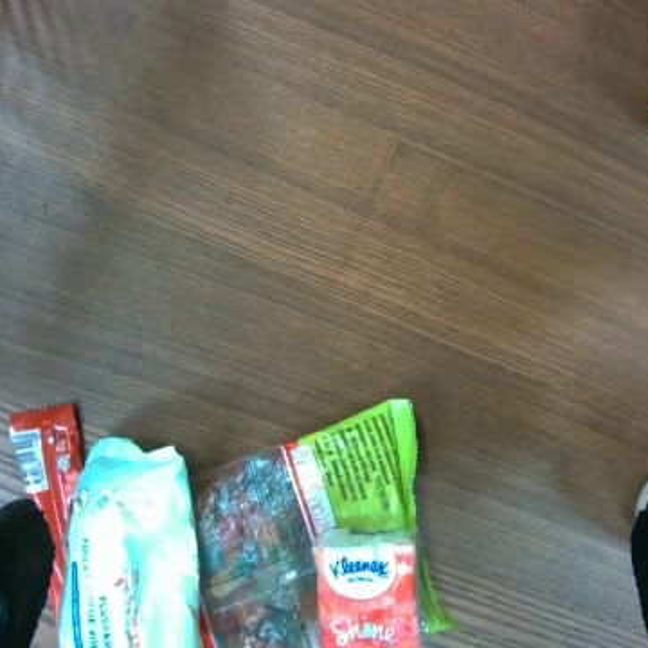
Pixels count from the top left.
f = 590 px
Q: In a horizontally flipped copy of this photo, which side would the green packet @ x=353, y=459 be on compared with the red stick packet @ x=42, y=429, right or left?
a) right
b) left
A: b
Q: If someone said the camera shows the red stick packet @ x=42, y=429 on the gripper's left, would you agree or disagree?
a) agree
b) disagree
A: a
